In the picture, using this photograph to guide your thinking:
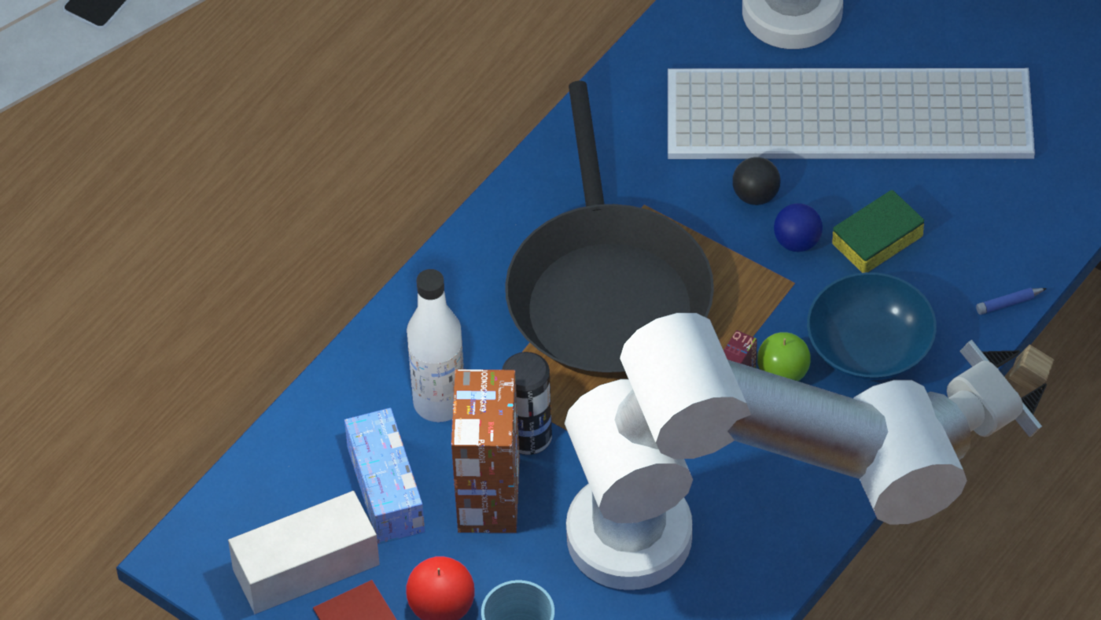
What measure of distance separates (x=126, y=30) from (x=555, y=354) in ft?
4.511

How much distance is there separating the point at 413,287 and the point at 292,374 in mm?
758

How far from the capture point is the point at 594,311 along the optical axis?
182.04 inches

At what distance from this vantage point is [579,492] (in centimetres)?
444.3

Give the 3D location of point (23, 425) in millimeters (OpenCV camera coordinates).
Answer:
(-703, 154, 5342)

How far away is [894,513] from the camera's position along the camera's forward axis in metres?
4.279

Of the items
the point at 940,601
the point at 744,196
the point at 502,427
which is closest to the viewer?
the point at 502,427

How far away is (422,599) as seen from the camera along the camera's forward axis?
4338mm

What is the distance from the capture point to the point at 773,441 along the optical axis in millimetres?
4237

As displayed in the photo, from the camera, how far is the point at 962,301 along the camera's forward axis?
462.6 cm

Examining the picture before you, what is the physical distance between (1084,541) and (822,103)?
0.780 meters

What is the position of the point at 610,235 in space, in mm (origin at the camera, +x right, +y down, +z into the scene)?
(70, -87, 4677)

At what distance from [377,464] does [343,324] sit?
1.003m

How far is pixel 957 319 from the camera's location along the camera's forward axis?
4611 mm

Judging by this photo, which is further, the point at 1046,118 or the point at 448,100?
the point at 448,100

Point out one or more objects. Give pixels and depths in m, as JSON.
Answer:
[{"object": "box", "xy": [384, 475], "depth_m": 4.432}, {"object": "bowl", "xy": [871, 326], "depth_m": 4.604}]

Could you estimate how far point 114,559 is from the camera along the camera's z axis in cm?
521.4

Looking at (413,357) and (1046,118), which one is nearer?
(413,357)
